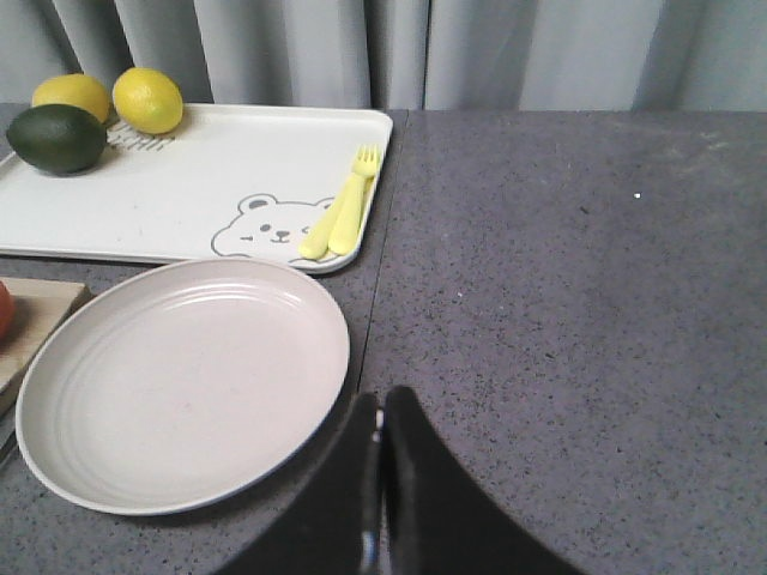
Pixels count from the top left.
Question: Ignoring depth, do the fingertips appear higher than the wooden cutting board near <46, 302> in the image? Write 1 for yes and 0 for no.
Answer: 0

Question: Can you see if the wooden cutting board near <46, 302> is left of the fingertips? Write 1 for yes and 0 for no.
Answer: 1

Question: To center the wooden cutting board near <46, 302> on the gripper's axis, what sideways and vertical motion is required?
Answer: left 25.1 centimeters, down 10.3 centimeters

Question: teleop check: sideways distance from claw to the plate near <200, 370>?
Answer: left 12.5 centimeters

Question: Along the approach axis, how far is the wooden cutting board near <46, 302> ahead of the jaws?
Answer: 30.3 centimeters

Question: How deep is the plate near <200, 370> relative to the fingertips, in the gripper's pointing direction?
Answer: 25.0 centimeters

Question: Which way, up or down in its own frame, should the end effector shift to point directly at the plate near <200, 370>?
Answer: down

